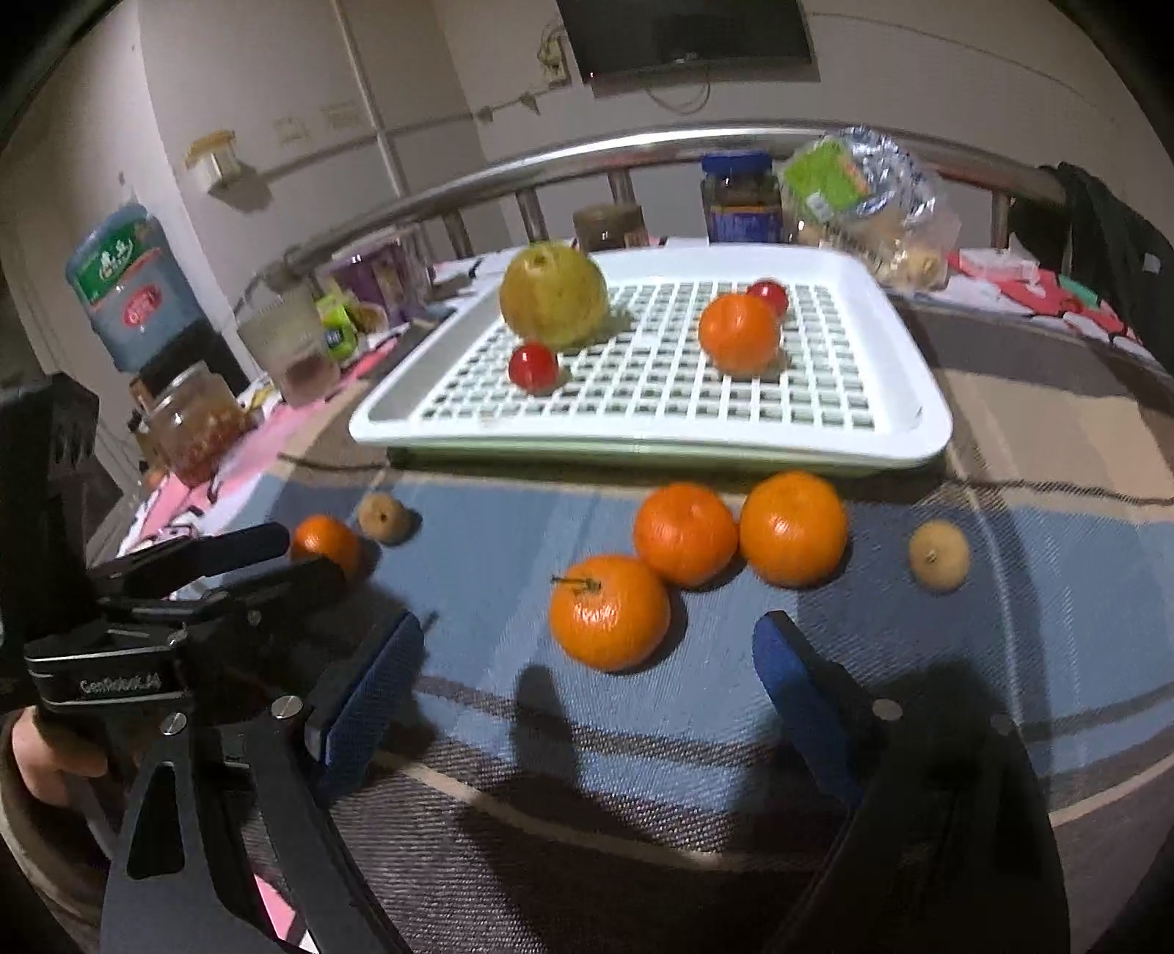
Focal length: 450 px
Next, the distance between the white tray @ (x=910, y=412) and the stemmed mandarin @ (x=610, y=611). 155 millimetres
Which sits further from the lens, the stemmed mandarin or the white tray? The white tray
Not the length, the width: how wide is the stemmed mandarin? 39 millimetres
